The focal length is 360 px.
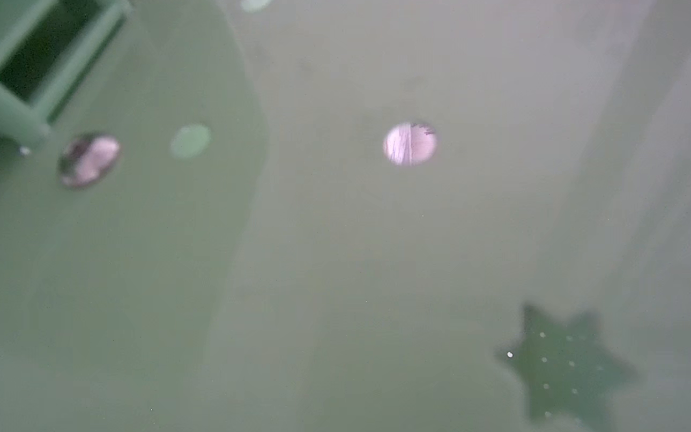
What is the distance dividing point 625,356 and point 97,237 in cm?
6.0

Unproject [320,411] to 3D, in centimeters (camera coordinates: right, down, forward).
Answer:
(-0.2, 1.7, 3.3)

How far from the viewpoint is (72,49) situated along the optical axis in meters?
0.064

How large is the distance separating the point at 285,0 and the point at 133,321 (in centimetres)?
5.4

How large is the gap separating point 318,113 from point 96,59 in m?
0.048

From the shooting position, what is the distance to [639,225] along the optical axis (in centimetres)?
3.5

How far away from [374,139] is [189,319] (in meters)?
0.030

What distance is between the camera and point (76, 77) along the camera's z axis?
6.4cm

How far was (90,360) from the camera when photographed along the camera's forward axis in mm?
40

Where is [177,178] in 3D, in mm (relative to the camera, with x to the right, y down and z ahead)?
(-23, -5, 50)

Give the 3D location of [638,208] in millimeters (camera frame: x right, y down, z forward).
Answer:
(28, -1, 35)

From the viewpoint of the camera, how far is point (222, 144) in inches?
2.01

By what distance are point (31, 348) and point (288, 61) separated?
4.9cm

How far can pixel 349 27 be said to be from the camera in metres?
0.057

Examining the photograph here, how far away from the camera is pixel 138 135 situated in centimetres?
5.6

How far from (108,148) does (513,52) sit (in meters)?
0.060

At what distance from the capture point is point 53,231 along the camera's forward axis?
0.050 m

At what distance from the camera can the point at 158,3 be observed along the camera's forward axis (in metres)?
0.073

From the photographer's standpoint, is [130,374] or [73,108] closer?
[130,374]

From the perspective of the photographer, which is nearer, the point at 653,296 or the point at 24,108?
the point at 653,296
